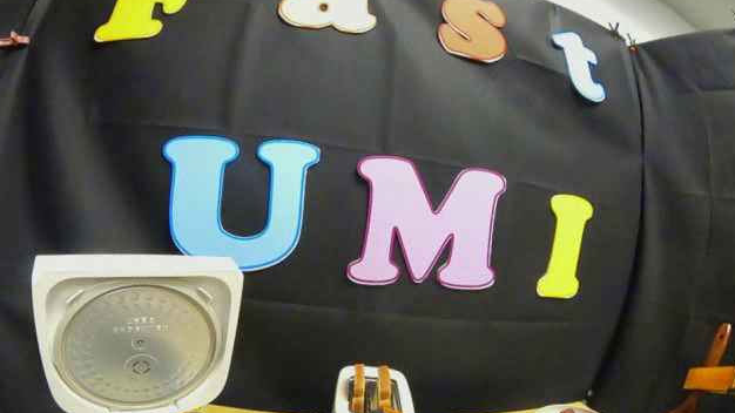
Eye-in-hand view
Input: Would the spot at (304,291) be more than 1 metre from the camera in this shot?
A: Yes B: No
Output: B
Input: please estimate depth for the spot at (24,110)
A: 0.382 metres B: 0.240 metres C: 0.971 metres D: 0.609 metres
Output: D
Input: Can you tell how far the spot at (477,123) is from the camera?
A: 0.402 metres B: 0.860 metres C: 1.842 metres D: 0.188 metres
Output: B
Input: What's the z-distance of the spot at (61,33) from the camera?
A: 0.648 metres B: 2.078 metres C: 1.409 metres D: 0.955 metres
Output: A
Input: what is distance of the spot at (169,238) to the camera
A: 0.708 metres B: 0.403 metres
Output: A
Input: Work out how far the spot at (83,89) is from the camera's viewpoint.
A: 0.672 metres B: 0.450 metres
Output: A
